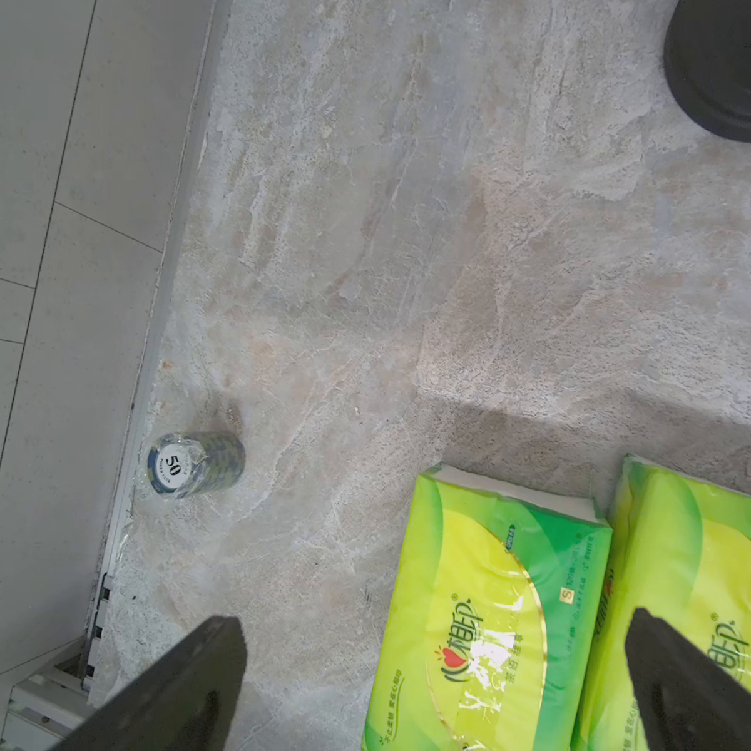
the endmost green pack seen at <491, 619> L/R = right
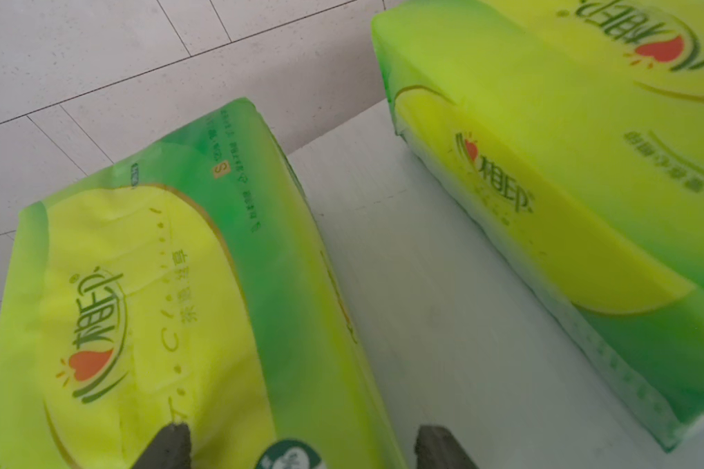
the board seen at <483, 315> L/R = right
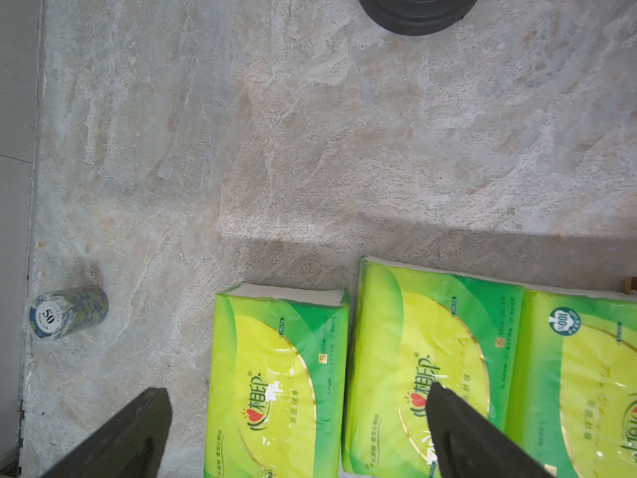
the green packs seen at <279, 366> L/R = left
